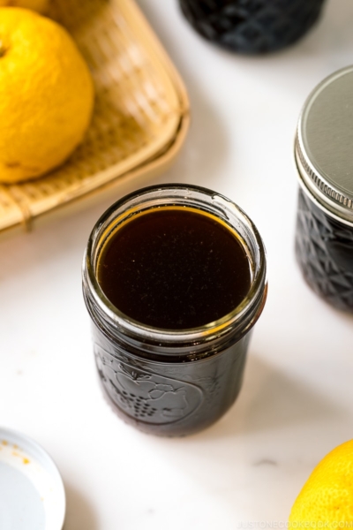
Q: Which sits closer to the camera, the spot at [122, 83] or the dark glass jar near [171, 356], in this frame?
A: dark glass jar near [171, 356]
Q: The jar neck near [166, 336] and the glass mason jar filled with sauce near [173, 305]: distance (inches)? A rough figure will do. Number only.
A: 1
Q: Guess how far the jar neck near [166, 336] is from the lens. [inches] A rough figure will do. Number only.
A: 15
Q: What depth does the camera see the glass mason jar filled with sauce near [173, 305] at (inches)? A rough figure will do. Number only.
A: 16
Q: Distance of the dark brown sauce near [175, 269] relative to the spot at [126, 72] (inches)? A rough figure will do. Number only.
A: 6
